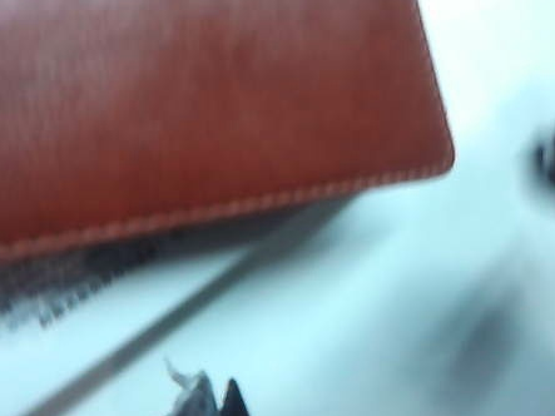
Ranking the surface at (173, 204) and the surface at (490, 89) by depth, the farther comes out as the surface at (490, 89).
Of the surface at (40, 134) and the surface at (373, 395), the one farther from the camera is the surface at (373, 395).
Between the surface at (168, 317) and the surface at (490, 89), the distance is 16 cm.
Seen from the camera, the surface at (312, 110) lies at a depth of 13 cm.
Taking depth into account, the surface at (77, 323) and the surface at (40, 134) are 4 cm apart.
distance from the surface at (373, 395) to the surface at (173, 204) is roughly 11 cm
Measured from the camera, the surface at (168, 317) is 16 cm away.
Seen from the camera, the surface at (77, 323) lies at a depth of 12 cm.
